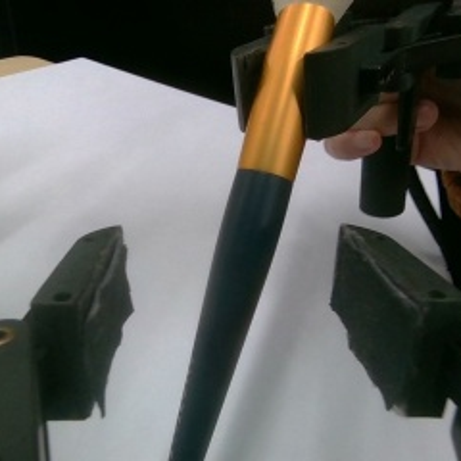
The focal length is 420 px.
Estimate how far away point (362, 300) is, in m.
0.091
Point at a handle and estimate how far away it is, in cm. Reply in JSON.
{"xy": [235, 279], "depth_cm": 11.4}
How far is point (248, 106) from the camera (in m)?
0.123
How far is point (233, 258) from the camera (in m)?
0.114
